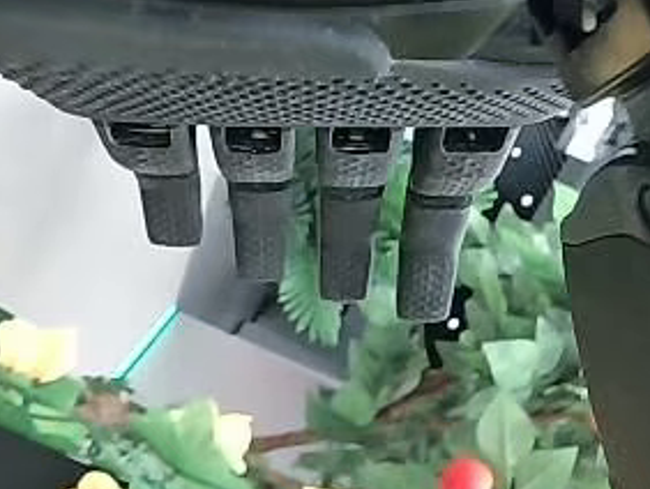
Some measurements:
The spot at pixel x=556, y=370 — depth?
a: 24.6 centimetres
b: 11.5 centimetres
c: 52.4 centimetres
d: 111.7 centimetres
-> d
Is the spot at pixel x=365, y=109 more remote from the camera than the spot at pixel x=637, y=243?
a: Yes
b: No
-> a
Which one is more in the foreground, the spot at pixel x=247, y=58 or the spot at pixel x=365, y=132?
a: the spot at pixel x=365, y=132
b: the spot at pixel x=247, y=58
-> b
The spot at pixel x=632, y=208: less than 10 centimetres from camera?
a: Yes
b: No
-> a
